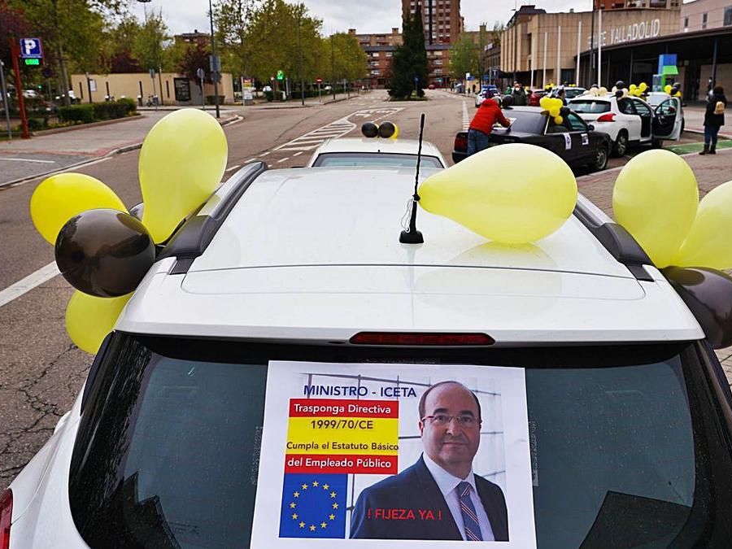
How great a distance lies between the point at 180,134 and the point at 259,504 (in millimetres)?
2147

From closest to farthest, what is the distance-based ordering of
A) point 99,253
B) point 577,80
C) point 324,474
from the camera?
1. point 324,474
2. point 99,253
3. point 577,80

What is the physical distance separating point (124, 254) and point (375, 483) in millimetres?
1258

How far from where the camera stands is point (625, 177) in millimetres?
2933

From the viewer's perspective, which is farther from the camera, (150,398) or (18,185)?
(18,185)

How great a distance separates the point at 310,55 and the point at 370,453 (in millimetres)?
81448

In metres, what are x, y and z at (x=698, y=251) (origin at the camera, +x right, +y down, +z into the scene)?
(1.38, -0.09, 3.18)

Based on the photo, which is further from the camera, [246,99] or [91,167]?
[246,99]

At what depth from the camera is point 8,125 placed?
1106 inches

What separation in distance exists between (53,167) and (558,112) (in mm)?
13223

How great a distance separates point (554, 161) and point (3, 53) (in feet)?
114

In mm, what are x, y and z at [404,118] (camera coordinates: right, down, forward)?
(1997, -8035, 40263)

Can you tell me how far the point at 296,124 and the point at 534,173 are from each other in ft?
114

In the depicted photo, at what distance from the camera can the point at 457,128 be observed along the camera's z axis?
31919mm

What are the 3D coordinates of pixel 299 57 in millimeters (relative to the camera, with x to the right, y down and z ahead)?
(-6184, -20354, 73819)

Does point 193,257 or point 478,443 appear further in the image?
point 193,257

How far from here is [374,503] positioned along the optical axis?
1627 millimetres

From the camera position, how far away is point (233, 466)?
1.69 metres

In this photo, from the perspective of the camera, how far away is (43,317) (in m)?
7.49

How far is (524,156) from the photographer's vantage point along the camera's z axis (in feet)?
7.69

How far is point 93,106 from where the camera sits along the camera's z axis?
3728cm

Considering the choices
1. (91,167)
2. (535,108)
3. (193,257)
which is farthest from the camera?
(91,167)

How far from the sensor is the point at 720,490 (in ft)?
5.41
